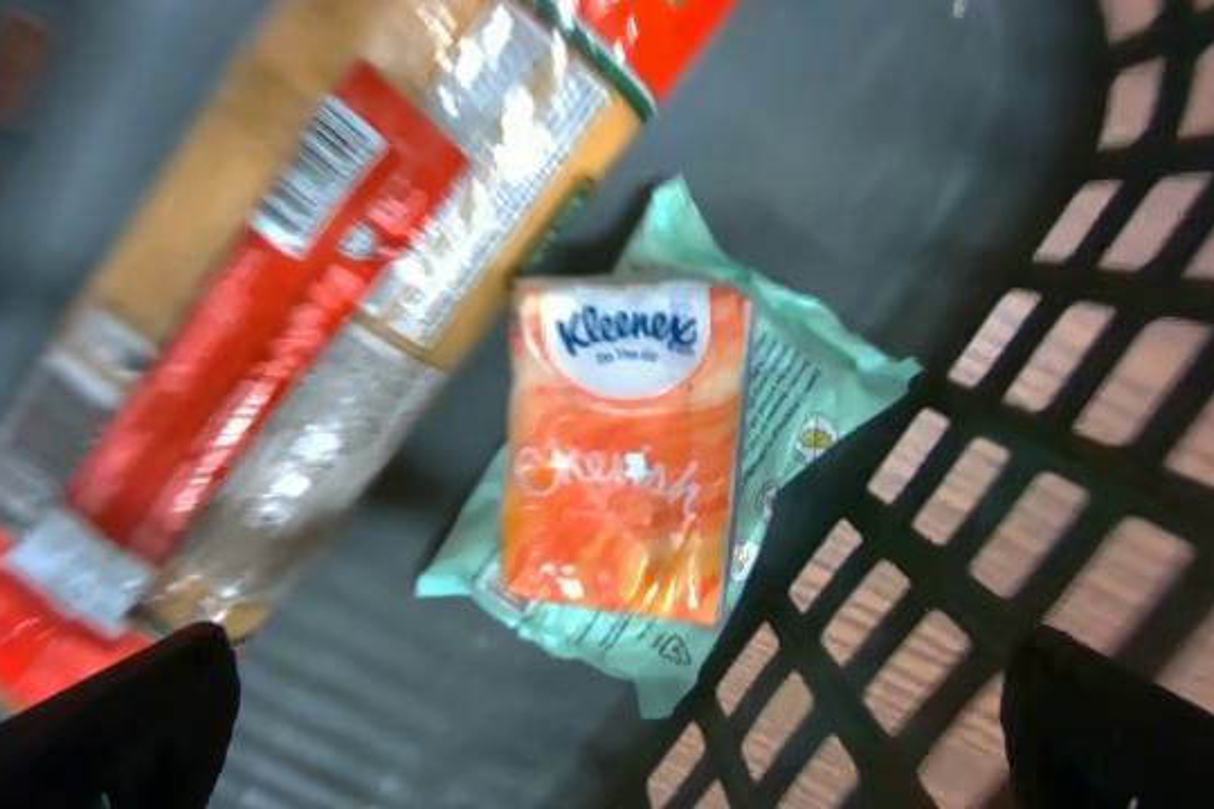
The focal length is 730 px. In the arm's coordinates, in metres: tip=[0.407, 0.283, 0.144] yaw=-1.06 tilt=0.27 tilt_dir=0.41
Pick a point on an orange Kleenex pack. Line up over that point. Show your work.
Orange Kleenex pack: pixel (628, 450)
Where the gripper would land: (594, 501)
Offset right in the image ≈ 0.008 m
Offset up in the image ≈ 0.012 m
Image right, in the arm's axes = (cos(yaw), sin(yaw)) = (cos(-1.06), sin(-1.06)) = (0.489, -0.872)
Image up, in the arm's axes = (-sin(yaw), cos(yaw)) = (0.872, 0.489)
Move = offset right × image right + offset up × image up = 0.008 × (0.489, -0.872) + 0.012 × (0.872, 0.489) = (0.014, -0.001) m
New position = tip + move = (0.407, 0.283) + (0.014, -0.001) = (0.421, 0.282) m
Distance to move = √(0.014² + (-0.001)²) = 0.014 m
Lined up before the move (within 0.02 m)? 0.014 < 0.02, so yes
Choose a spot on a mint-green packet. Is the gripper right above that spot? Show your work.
Mint-green packet: pixel (819, 369)
Where the gripper would land: (594, 501)
Offset right in the image ≈ 0.056 m
Offset up in the image ≈ 0.027 m
Image right, in the arm's axes = (cos(yaw), sin(yaw)) = (cos(-1.06), sin(-1.06)) = (0.489, -0.872)
Image up, in the arm's axes = (-sin(yaw), cos(yaw)) = (0.872, 0.489)
Move = offset right × image right + offset up × image up = 0.056 × (0.489, -0.872) + 0.027 × (0.872, 0.489) = (0.051, -0.036) m
New position = tip + move = (0.407, 0.283) + (0.051, -0.036) = (0.458, 0.247) m
Distance to move = √(0.051² + (-0.036)²) = 0.062 m
Lined up (within 0.02 m)? 0.062 ≥ 0.02, so no
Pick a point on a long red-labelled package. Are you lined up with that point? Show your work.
Long red-labelled package: pixel (313, 293)
Where the gripper would land: (594, 501)
Offset right in the image ≈ -0.061 m
Offset up in the image ≈ 0.045 m
Image right, in the arm's axes = (cos(yaw), sin(yaw)) = (cos(-1.06), sin(-1.06)) = (0.489, -0.872)
Image up, in the arm's axes = (-sin(yaw), cos(yaw)) = (0.872, 0.489)
Move = offset right × image right + offset up × image up = -0.061 × (0.489, -0.872) + 0.045 × (0.872, 0.489) = (0.009, 0.075) m
New position = tip + move = (0.407, 0.283) + (0.009, 0.075) = (0.416, 0.358) m
Distance to move = √(0.009² + 0.075²) = 0.076 m
Lined up (within 0.02 m)? 0.076 ≥ 0.02, so no
